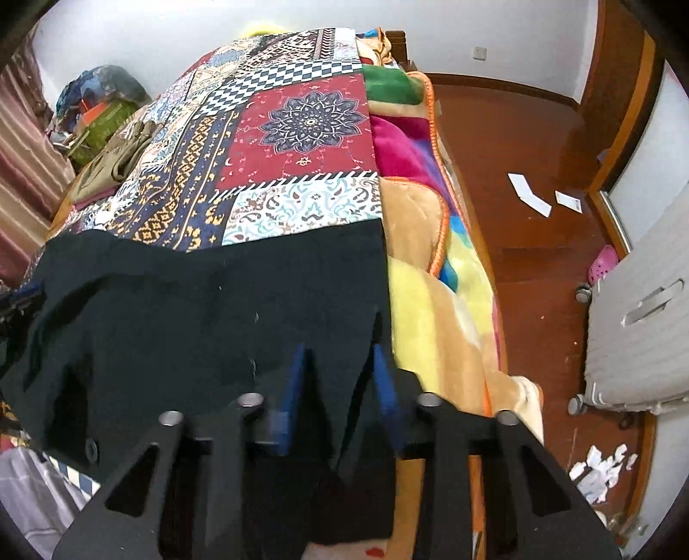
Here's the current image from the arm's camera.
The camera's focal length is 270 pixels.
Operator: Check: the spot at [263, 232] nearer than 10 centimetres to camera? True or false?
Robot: False
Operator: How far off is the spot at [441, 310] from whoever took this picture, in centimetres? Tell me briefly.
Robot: The spot at [441, 310] sits 14.0 centimetres from the camera.
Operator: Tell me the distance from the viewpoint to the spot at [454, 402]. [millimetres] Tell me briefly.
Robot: The camera sees the spot at [454, 402] at a depth of 115 millimetres.
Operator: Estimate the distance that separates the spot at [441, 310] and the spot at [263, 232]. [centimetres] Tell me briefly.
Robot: Taking depth into account, the spot at [441, 310] and the spot at [263, 232] are 13.3 centimetres apart.
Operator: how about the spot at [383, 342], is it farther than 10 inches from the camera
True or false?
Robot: False
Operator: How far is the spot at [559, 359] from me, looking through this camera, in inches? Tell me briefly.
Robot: The distance between the lens and the spot at [559, 359] is 20.8 inches.
